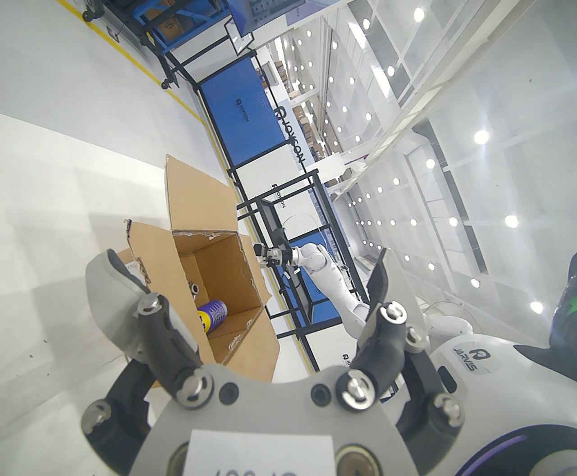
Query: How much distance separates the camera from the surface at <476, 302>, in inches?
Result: about 176.2 inches
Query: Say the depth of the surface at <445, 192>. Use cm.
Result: about 445.3 centimeters
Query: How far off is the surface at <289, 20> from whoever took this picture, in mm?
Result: about 2856 millimeters
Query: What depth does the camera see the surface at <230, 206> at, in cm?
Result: about 58.6 centimeters
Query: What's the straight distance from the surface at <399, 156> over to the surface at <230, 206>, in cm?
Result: about 579.8 centimeters
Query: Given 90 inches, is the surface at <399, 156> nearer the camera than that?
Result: no
